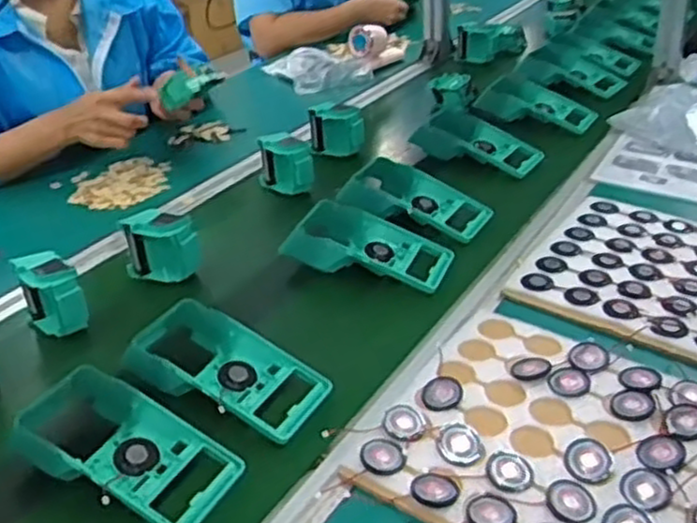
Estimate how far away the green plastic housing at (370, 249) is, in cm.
85.6
